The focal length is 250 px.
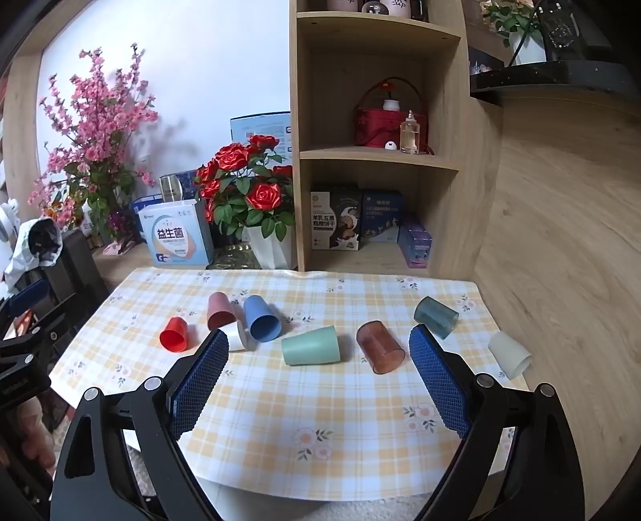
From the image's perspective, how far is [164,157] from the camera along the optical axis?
916 millimetres

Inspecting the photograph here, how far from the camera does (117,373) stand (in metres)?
0.398

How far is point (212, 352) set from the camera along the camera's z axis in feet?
0.313

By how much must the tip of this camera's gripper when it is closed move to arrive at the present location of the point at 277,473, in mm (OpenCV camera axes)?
(-60, 280, 149)

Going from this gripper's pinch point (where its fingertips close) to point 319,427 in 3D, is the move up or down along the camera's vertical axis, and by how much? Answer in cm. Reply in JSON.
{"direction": "down", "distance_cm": 23.2}

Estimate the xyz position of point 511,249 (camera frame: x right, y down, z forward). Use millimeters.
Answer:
(492, -44, 480)

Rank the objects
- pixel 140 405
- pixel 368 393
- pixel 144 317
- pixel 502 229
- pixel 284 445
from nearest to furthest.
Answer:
pixel 140 405 → pixel 284 445 → pixel 368 393 → pixel 502 229 → pixel 144 317

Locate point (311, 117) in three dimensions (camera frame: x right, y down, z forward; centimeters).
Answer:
(-1.7, -49.9, 72.3)

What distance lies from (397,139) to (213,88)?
0.751 metres

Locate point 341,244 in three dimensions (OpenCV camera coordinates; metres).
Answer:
(0.091, -0.081, 0.905)

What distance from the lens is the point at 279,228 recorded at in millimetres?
599

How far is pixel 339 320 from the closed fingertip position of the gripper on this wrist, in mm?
459

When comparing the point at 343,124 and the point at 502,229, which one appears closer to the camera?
the point at 502,229

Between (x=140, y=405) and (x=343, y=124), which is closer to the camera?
(x=140, y=405)

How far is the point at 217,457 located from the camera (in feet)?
0.949

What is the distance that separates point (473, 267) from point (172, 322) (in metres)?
0.852

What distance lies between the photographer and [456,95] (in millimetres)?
454

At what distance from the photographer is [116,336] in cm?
49.4

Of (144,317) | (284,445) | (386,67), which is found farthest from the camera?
(386,67)

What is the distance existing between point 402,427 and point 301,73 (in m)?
0.788

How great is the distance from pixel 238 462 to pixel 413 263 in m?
0.754

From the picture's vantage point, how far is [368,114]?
0.669 meters

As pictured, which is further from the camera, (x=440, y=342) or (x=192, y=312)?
(x=192, y=312)

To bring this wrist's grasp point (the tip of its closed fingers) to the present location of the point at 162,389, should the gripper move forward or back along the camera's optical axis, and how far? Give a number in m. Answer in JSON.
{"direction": "back", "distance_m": 0.064}

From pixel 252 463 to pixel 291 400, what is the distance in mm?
140

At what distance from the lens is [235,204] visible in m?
0.573

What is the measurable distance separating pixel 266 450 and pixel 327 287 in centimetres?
45.6
